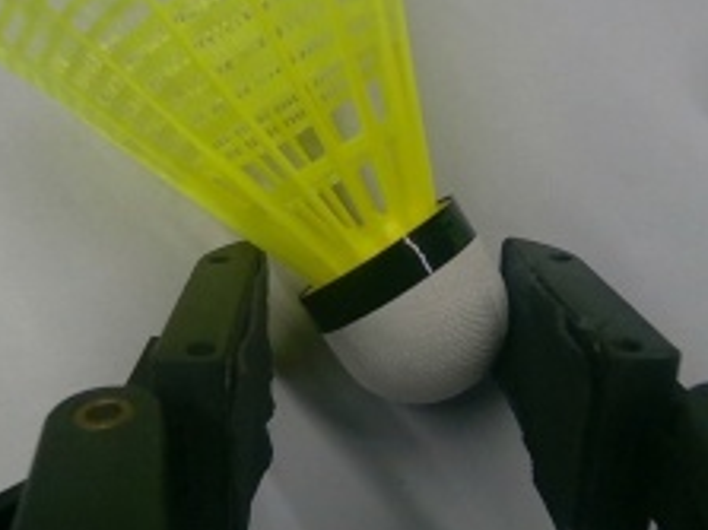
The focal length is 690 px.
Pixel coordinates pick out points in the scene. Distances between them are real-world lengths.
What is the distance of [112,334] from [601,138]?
0.09 m

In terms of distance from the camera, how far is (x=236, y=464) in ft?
0.22

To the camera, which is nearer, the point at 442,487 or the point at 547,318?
the point at 547,318

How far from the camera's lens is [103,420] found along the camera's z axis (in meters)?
0.06

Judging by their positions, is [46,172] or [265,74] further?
[46,172]

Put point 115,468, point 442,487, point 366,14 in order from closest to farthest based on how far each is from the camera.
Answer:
point 115,468 < point 366,14 < point 442,487

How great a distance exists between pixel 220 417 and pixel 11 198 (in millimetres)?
71

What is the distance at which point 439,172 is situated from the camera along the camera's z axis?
0.12 metres

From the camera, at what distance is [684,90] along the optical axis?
0.13 meters

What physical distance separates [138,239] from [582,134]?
0.264 ft

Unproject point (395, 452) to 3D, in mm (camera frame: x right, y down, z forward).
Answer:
(6, 29, 107)

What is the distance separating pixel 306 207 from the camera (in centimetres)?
7.8

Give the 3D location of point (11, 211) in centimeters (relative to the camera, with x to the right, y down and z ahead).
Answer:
(-5.7, -0.9, 11.2)

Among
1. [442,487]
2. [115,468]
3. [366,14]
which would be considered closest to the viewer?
[115,468]

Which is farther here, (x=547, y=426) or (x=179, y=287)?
(x=179, y=287)

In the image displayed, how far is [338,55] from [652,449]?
0.05m

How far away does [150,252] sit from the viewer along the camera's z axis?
0.369 ft

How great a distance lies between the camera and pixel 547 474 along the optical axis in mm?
77

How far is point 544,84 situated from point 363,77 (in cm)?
6.3

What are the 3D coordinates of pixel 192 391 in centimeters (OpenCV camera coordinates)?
(-1.5, 1.2, 6.4)

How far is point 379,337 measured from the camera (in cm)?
8.1

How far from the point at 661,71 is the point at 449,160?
0.05 meters

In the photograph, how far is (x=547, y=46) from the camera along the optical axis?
0.13m
